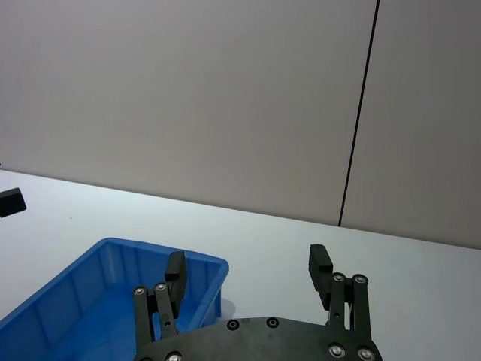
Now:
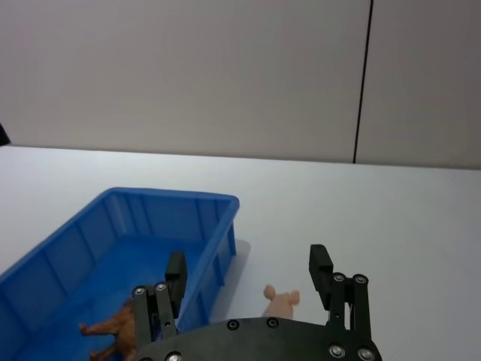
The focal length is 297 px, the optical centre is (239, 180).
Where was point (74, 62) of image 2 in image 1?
[84, 103]
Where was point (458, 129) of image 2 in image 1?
[435, 206]
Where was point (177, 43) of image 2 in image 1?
[184, 99]
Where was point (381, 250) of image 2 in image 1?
hidden
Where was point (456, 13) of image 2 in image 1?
[434, 108]
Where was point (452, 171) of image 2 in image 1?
[429, 244]
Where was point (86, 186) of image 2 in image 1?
[80, 224]
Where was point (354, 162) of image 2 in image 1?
[339, 224]
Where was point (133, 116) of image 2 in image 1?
[133, 159]
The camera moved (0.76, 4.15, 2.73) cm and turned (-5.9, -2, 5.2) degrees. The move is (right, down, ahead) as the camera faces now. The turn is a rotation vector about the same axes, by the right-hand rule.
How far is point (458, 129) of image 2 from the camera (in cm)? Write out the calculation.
Match in image 1: (435, 206)
Lens distortion: small
Corrected for the turn = (435, 206) rotated by (5.9, 2, -5.2) degrees = (450, 157)
Disparity in y = 157 − 129 = 28 px
Pixels from centre = 157 − 180 = -23 px
Depth = (focal length × move down − pixels from centre × move ahead) / disparity = (297 × 4.15 − (-23) × 2.73) / 28 = (1232.55 − (-62.79)) / 28 = 1295.34 / 28 = 46.3 cm
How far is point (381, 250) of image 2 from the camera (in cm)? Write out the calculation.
Match in image 1: hidden, so can't triangulate
Depth ≈ 34.4 cm
